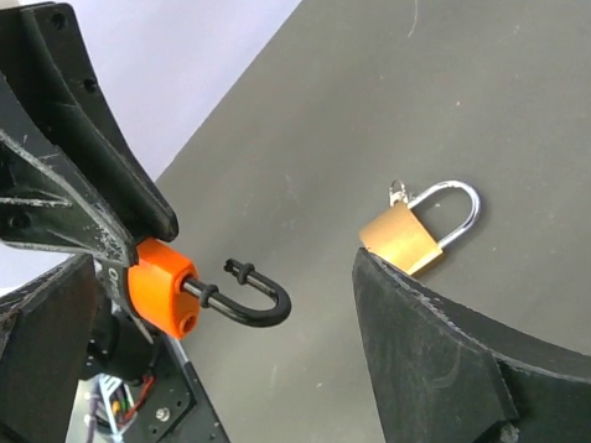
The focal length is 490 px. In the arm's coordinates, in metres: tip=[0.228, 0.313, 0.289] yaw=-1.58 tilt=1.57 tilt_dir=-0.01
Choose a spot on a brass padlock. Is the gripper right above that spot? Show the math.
Brass padlock: at (397, 236)
Spot straight below the gripper: (496, 437)
Offset right in the image ≈ -0.023 m
Offset up in the image ≈ 0.159 m
Image right, in the arm's axes = (cos(yaw), sin(yaw)) = (cos(-1.58), sin(-1.58)) = (-0.009, -1.000)
Image up, in the arm's axes = (-sin(yaw), cos(yaw)) = (1.000, -0.009)
Move = offset right · image right + offset up · image up = -0.023 · (-0.009, -1.000) + 0.159 · (1.000, -0.009) = (0.159, 0.022) m
Target = tip + move = (0.228, 0.313) + (0.159, 0.022) = (0.387, 0.335) m
Distance to move = √(0.159² + 0.022²) = 0.161 m
Lined up (within 0.02 m)? 0.161 ≥ 0.02, so no
